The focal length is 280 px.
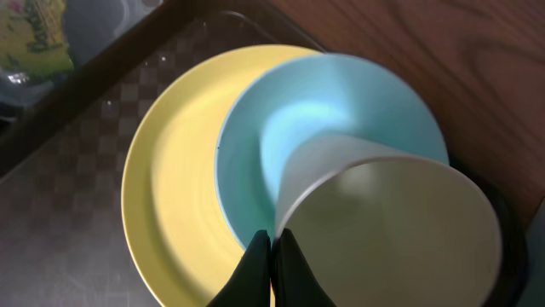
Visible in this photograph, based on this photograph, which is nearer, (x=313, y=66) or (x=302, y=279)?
(x=302, y=279)

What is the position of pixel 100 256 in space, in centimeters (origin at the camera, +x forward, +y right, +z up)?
(16.8, -10.4, -6.4)

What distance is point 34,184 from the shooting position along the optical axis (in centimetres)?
17.4

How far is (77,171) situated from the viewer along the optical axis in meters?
0.18

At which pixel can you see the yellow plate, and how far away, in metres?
[171, 196], 0.175 metres

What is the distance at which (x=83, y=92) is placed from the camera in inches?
7.30

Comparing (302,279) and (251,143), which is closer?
(302,279)

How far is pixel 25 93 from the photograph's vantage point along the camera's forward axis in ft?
0.58

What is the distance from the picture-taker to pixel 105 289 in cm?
16.4

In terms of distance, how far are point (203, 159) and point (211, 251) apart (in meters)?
0.06

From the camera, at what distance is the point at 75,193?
17.5 cm

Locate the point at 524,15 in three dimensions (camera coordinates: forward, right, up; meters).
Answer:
(0.240, 0.222, 0.119)

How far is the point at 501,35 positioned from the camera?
0.23 metres

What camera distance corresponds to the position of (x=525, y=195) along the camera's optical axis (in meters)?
0.20

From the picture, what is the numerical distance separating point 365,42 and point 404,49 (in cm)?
3.2

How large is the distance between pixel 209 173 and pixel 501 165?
21.7cm

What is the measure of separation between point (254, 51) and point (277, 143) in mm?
69

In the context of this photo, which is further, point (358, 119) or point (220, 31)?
point (220, 31)
